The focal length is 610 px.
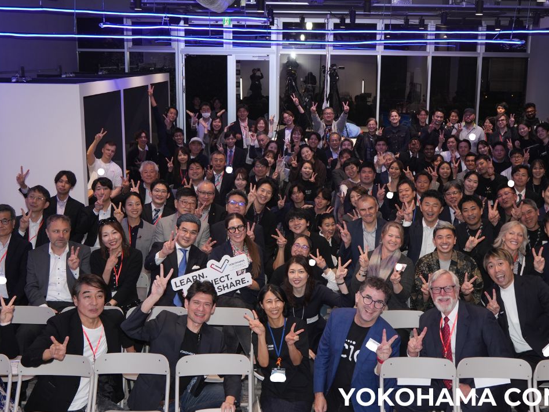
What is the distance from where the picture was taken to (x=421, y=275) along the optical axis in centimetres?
483

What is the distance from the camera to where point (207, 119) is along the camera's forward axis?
11867 mm

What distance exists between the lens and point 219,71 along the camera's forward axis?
15808 millimetres

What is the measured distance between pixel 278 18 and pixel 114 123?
21.1ft

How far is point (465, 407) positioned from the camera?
152 inches

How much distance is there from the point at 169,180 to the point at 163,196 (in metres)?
2.53

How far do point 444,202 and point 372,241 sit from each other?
164 cm

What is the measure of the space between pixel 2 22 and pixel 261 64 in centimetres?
658

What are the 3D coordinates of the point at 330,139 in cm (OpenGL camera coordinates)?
(82, 96, -893)

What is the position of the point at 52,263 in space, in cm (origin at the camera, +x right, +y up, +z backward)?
(-181, -47, -499)

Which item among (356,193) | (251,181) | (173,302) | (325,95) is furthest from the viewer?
(325,95)

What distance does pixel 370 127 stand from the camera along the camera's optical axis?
9847 mm

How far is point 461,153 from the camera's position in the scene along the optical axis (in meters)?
8.94

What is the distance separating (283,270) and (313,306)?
370 millimetres

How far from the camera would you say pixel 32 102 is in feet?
26.7

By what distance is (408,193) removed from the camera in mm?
6305

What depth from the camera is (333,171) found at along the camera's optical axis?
26.6ft

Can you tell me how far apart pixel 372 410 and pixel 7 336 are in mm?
2406

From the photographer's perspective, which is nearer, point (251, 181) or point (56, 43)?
point (251, 181)

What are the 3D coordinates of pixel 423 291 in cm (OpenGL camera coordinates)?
(114, -66, -474)

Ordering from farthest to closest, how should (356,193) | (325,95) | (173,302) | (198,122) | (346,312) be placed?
(325,95), (198,122), (356,193), (173,302), (346,312)

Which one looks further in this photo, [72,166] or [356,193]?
[72,166]

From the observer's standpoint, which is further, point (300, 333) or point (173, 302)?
point (173, 302)
